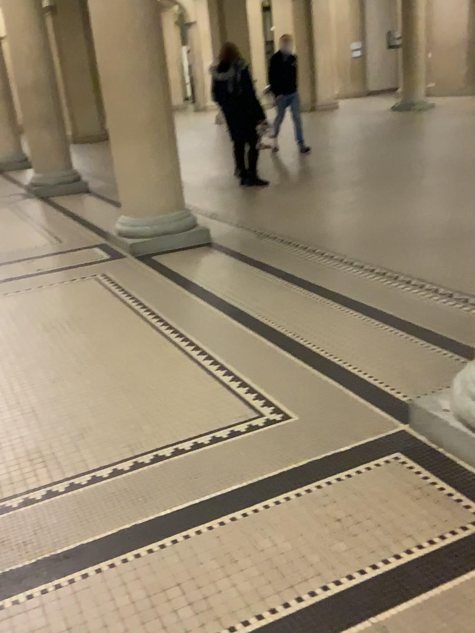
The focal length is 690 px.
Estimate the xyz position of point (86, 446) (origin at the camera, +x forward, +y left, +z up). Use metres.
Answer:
(2.75, 0.60, -0.52)

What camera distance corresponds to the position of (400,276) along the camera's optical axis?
442 cm

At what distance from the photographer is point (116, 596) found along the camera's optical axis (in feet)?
6.26

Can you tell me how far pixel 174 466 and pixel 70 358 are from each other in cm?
135

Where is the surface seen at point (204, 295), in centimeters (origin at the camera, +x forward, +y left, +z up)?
(443, 21, 13)

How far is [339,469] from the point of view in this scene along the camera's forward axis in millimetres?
2406

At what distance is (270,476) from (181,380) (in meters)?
0.96

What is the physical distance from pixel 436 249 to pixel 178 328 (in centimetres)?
202

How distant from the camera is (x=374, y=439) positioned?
2565 mm

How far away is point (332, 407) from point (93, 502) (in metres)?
1.04

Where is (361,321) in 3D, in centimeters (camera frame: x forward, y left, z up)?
(374, -67, -3)

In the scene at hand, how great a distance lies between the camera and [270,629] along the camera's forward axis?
1.74 metres

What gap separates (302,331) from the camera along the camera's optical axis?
3.68m

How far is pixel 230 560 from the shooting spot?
2.00m

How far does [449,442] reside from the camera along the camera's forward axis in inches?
94.7

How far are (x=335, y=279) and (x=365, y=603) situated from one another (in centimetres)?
290

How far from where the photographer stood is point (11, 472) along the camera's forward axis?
2.61 meters
